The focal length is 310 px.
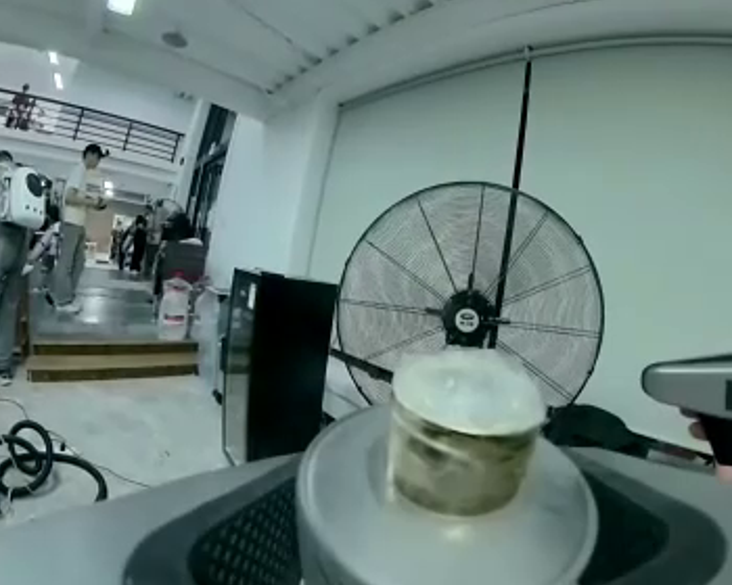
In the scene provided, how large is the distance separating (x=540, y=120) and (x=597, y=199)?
592 millimetres

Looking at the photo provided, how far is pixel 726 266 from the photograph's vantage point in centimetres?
77.0

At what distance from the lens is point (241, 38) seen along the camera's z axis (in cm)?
244.4

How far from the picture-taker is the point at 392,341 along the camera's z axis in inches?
35.20

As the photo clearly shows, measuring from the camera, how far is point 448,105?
77.00 inches

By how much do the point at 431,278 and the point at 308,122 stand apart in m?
2.699

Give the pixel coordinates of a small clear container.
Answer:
(440, 544)

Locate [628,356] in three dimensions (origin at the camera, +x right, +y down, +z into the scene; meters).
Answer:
(1.157, 0.296, 1.085)

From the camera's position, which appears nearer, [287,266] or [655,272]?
[655,272]

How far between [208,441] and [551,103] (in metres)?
2.910

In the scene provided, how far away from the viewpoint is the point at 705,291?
84.0cm

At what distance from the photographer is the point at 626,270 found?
43.92 inches

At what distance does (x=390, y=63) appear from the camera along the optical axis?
207.8 centimetres

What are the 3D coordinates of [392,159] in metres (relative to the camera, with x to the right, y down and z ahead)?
(0.175, -1.027, 2.331)

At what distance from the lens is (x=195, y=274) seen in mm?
3727

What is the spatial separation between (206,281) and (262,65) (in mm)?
2483

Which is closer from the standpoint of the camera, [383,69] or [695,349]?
[695,349]

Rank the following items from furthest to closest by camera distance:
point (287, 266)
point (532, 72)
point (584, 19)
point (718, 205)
point (287, 266) → point (532, 72) → point (584, 19) → point (718, 205)
